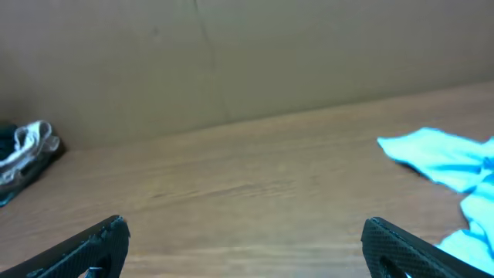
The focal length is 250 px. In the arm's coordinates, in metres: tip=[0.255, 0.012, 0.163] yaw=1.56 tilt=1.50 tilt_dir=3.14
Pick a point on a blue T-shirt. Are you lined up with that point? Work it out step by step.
Blue T-shirt: pixel (440, 157)
Where the gripper would land if lowered vertically: below the image
Gap right in the image: about 0.247 m
Gap up in the image: about 0.230 m
Image right, in the arm's axes = (cos(yaw), sin(yaw)) = (cos(1.56), sin(1.56)) = (0.011, 1.000)
Image up, in the arm's axes = (-sin(yaw), cos(yaw)) = (-1.000, 0.011)
Move = gap right * image right + gap up * image up = 0.247 * (0.011, 1.000) + 0.230 * (-1.000, 0.011) = (-0.227, 0.250) m
Goal = tip + move = (0.255, 0.012) + (-0.227, 0.250) = (0.028, 0.262) m
Length of the move = sqrt((-0.227)^2 + 0.250^2) = 0.338 m
Lined up (within 0.02 m)? 0.338 >= 0.02, so no
